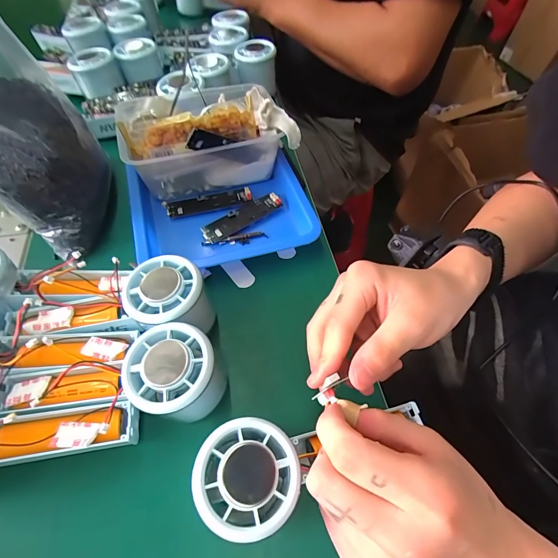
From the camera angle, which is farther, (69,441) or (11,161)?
(11,161)

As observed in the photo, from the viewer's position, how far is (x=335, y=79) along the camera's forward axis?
675 millimetres

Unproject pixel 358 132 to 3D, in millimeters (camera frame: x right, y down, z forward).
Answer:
(159, -294, 654)

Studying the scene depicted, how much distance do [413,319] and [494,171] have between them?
1291 mm

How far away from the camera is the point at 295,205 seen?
13.97 inches

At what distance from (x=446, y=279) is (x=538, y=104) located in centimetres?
23.6

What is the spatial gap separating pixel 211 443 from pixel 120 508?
94mm

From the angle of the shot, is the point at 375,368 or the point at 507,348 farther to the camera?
the point at 507,348

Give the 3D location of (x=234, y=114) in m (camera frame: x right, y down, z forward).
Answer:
(-0.043, -0.159, 0.315)

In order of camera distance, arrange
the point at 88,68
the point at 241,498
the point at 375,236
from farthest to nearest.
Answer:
the point at 375,236
the point at 88,68
the point at 241,498

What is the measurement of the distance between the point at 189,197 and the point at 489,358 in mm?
344

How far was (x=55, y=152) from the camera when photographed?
0.27 metres

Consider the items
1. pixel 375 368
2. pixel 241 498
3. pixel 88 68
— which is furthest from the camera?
pixel 88 68

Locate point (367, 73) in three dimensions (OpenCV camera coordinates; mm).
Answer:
(133, -310, 493)

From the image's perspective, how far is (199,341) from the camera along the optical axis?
216 mm

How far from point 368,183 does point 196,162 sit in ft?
1.61

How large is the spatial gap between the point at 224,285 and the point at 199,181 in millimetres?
125

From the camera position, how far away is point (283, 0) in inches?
21.46

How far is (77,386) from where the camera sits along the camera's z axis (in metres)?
0.22

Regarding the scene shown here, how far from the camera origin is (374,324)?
25.1cm

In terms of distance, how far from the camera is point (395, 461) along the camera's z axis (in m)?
0.15

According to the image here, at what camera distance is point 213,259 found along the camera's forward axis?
0.29m

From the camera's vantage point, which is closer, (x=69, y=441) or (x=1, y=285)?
(x=69, y=441)
